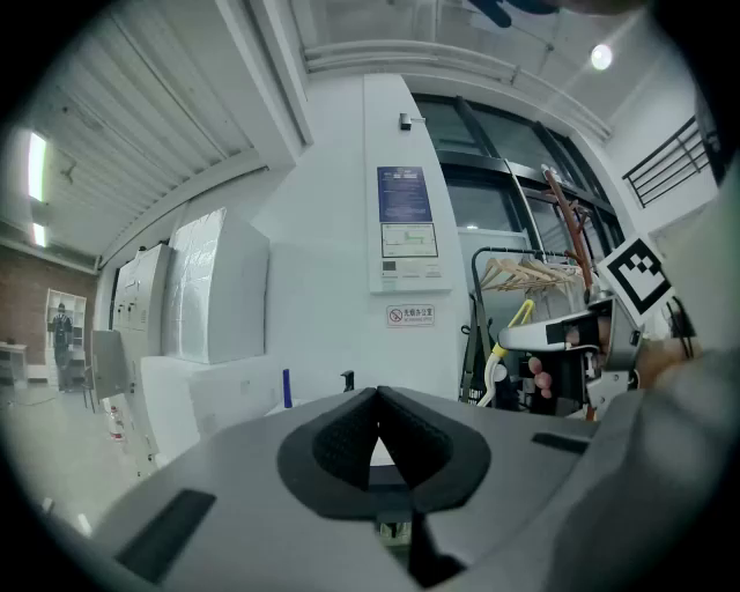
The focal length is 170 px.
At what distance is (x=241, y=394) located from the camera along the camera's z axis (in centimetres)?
54.4

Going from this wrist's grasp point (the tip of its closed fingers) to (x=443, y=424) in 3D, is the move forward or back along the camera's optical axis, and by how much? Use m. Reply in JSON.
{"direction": "back", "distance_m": 0.052}

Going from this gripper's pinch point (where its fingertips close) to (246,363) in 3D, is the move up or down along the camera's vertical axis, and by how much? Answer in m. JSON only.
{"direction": "down", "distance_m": 0.226}

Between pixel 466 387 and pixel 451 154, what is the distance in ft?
6.466

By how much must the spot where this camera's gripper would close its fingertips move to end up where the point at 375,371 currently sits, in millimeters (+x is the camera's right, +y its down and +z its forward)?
(3, 318, 725)

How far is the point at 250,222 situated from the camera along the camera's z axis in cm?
103.7

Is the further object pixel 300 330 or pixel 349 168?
pixel 349 168

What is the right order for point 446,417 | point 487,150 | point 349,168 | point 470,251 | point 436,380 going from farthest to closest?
point 487,150 → point 470,251 → point 349,168 → point 436,380 → point 446,417

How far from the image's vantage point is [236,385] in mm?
532

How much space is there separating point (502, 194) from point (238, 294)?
2.369 m

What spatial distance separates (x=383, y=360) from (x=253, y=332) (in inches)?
26.78

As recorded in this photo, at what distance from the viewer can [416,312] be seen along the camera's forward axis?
88.2 centimetres

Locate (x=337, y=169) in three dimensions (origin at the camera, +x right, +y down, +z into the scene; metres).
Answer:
(-0.260, -0.928, 1.080)

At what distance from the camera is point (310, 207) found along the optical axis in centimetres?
102.7

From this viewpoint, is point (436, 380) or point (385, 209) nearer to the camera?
point (436, 380)

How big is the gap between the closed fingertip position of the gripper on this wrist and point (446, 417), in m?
0.052

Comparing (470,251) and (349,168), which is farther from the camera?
(470,251)

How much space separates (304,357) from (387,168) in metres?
1.286

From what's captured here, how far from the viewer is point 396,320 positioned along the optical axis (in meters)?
0.880

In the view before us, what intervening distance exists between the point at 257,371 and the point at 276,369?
6.59 inches

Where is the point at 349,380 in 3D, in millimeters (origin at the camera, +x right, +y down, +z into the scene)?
(-103, 369, 725)

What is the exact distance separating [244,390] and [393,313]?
2.510 ft

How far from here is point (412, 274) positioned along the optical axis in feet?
2.854

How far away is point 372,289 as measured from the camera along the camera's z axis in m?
0.869

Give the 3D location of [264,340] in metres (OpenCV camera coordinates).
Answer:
(-0.612, 0.241, 0.876)

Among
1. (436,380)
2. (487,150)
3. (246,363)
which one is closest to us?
(246,363)

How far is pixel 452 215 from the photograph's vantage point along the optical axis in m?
0.933
